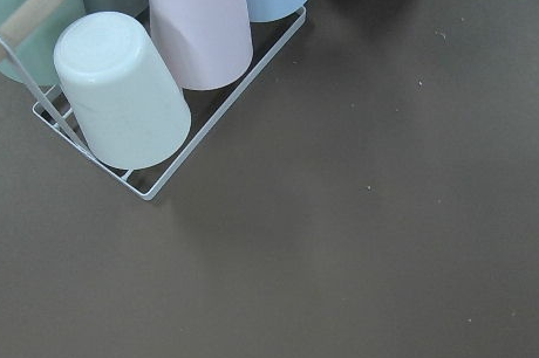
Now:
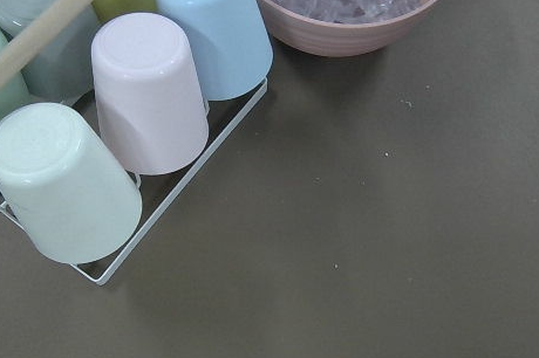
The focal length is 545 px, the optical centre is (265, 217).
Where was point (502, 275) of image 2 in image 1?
[528, 199]
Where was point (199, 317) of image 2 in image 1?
[239, 231]
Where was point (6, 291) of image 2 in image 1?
[60, 204]
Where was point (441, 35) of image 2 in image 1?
out of view
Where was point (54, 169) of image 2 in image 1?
[117, 69]
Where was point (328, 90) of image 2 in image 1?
[364, 21]
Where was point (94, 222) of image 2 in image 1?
[149, 127]
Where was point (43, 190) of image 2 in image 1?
[107, 89]
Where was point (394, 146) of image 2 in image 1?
[427, 76]
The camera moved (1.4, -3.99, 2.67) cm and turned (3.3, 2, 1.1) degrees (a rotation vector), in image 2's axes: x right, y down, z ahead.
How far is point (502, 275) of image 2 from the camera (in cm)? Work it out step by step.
Match in image 1: (528, 199)
Lens distortion: small
Without the rotation = (528, 199) rotated by (-3.3, -2, -1.1) degrees = (505, 226)
Disparity in y = 226 - 275 = -49 px
Pixels from centre = 226 - 217 = 9 px
Depth = (focal length * move down - pixels from centre * move ahead) / disparity = (545 * (-3.99) - 9 * 2.67) / (-49) = (-2174.55 - 24.03) / (-49) = -2198.58 / (-49) = 44.9 cm
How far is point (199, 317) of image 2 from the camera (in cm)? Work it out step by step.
Match in image 1: (239, 231)
Lens distortion: small
Without the rotation = (239, 231) rotated by (-3.3, -2, -1.1) degrees = (220, 263)
Disparity in y = 263 - 317 = -54 px
Pixels from centre = 263 - 217 = 46 px
Depth = (focal length * move down - pixels from centre * move ahead) / disparity = (545 * (-3.99) - 46 * 2.67) / (-54) = (-2174.55 - 122.82) / (-54) = -2297.37 / (-54) = 42.5 cm
